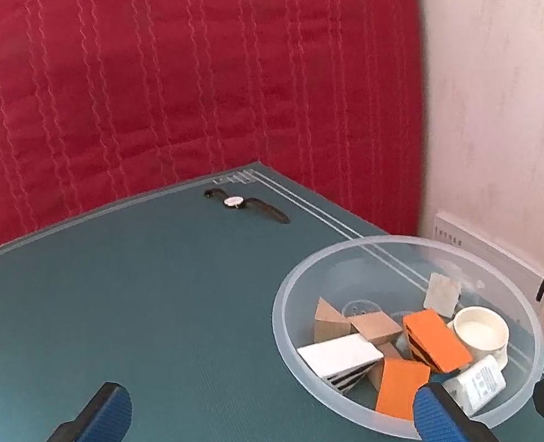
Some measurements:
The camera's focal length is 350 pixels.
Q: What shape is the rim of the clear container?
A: Its rim is round.
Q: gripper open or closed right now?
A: Open
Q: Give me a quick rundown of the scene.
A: A dark teal mat with white printed lines near its edge covers the work surface, with red quilted fabric hanging behind it and a pale wall at the right. A translucent tub on the right holds a mix of blocks and small items in orange, white and tan. A watch with a dark strap lies near the far corner of the mat.
Q: How far is the red quilted cover at (x=105, y=58) to the wristwatch at (x=247, y=203)? Report lengths in cm.
A: 38.2 cm
Q: What's the length of the vector from the spot at pixel (x=276, y=219) to the teal mat at (x=172, y=328)? Report lengths in cm.
A: 22.7 cm
Q: how far away is the wristwatch at (x=247, y=203) from the camera in this shot
Report lengths in cm.
A: 51.7 cm
Q: So how far away from us is the teal mat at (x=172, y=328) in this picture? Report lengths in cm.
A: 29.6 cm
